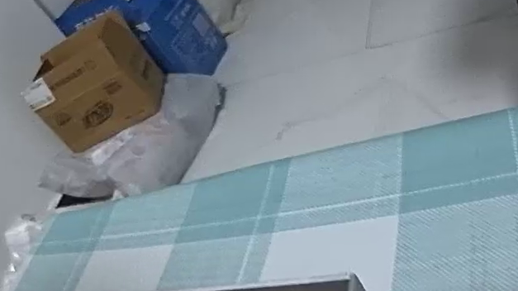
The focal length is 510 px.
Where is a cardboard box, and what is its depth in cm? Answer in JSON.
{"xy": [98, 82], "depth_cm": 108.3}
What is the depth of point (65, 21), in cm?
129.4
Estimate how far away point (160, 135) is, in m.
1.102
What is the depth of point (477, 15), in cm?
94.8
